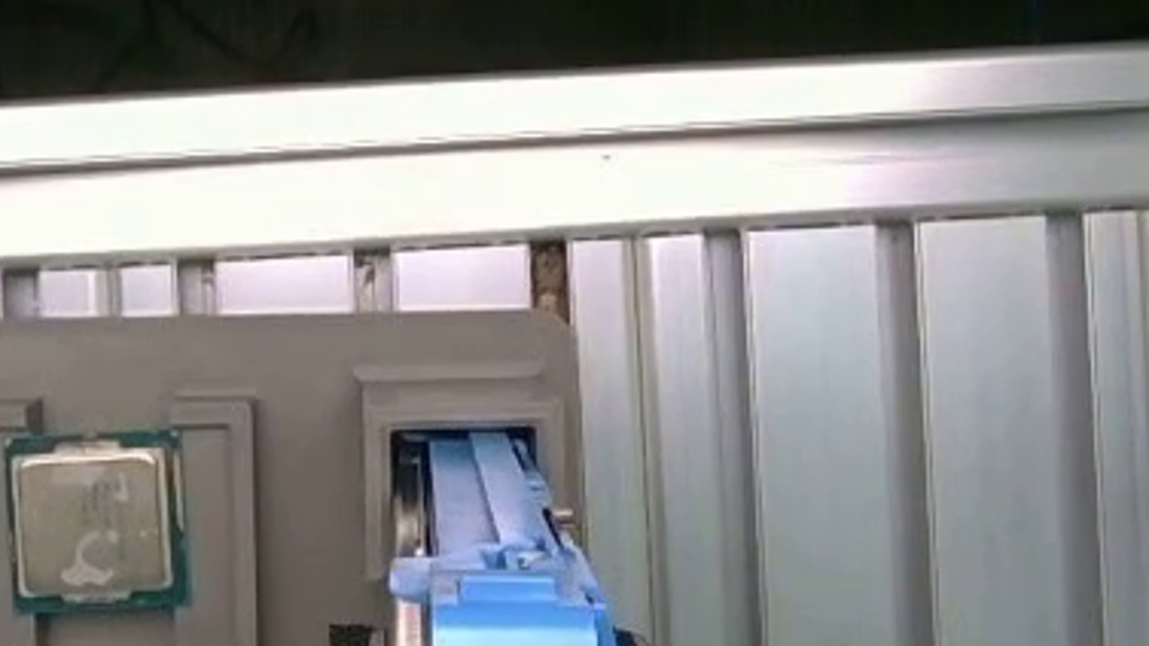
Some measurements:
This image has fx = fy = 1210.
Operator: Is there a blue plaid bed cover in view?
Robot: nope
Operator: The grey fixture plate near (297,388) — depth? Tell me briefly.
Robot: About 0.265 m from the camera.
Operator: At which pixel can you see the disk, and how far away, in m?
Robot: I can't spot any disk.
